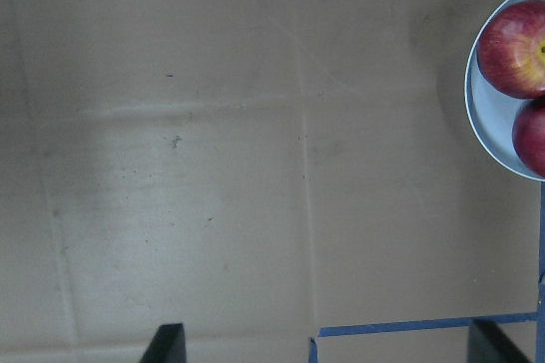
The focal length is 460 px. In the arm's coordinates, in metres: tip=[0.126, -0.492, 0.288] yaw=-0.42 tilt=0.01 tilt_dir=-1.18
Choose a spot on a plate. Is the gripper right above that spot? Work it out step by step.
Plate: pixel (482, 117)
Where the gripper would land: (301, 192)
Error right in the image ≈ 0.167 m
Error up in the image ≈ 0.068 m
Image right, in the arm's axes = (cos(yaw), sin(yaw)) = (cos(-0.42), sin(-0.42)) = (0.913, -0.408)
Image up, in the arm's axes = (-sin(yaw), cos(yaw)) = (0.408, 0.913)
Move = error right × image right + error up × image up = 0.167 × (0.913, -0.408) + 0.068 × (0.408, 0.913) = (0.180, -0.006) m
Target = tip + move = (0.126, -0.492) + (0.180, -0.006) = (0.306, -0.498) m
Distance to move = √(0.180² + (-0.006)²) = 0.180 m
Lined up (within 0.02 m)? 0.180 ≥ 0.02, so no
